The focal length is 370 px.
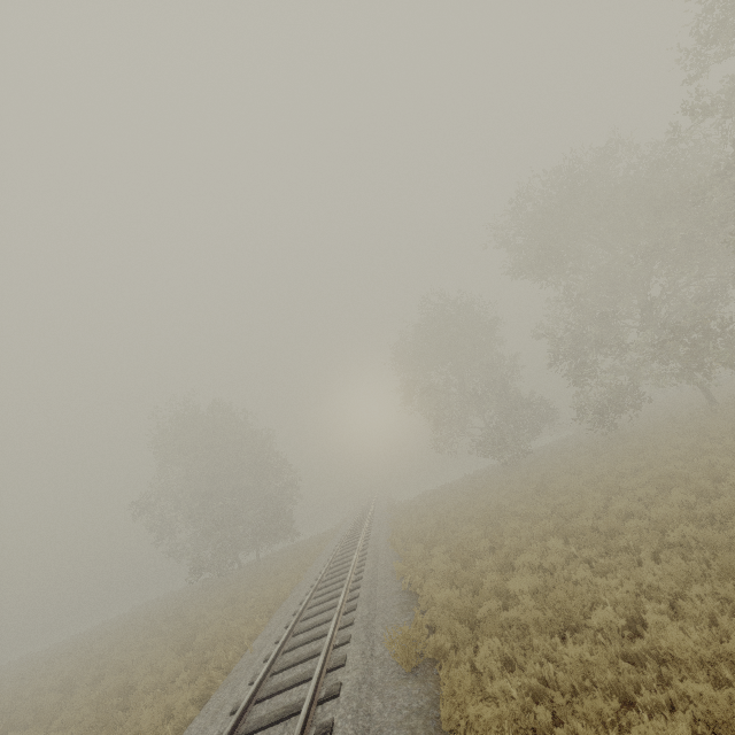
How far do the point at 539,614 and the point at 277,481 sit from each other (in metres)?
33.0

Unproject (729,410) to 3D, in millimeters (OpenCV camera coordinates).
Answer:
(18040, 2144, 18297)

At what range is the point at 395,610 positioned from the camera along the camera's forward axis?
999 cm

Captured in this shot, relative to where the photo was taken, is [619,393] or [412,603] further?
[619,393]

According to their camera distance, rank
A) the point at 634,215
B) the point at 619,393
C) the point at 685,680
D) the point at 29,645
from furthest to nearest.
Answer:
the point at 29,645 → the point at 619,393 → the point at 634,215 → the point at 685,680

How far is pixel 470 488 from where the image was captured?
90.6ft

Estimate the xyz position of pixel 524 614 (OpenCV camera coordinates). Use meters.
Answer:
(3.03, 4.79, 7.11)

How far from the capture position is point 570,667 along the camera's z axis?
541 cm

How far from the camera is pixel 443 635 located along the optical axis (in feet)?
24.7

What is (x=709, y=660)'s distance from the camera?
4.68m

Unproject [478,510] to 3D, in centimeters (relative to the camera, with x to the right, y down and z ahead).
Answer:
(566, 731, 1878)

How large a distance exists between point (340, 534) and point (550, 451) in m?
19.5

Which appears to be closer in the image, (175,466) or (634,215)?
(634,215)

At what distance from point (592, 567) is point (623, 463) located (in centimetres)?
848

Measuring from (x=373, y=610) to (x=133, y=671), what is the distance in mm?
12332

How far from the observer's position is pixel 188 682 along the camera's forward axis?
1180 cm

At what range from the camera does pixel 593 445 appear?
26.2 meters

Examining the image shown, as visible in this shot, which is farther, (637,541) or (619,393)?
(619,393)

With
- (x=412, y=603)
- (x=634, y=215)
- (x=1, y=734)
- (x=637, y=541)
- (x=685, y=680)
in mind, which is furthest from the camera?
(x=634, y=215)

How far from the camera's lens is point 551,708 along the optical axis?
5.13m

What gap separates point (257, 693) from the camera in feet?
25.6
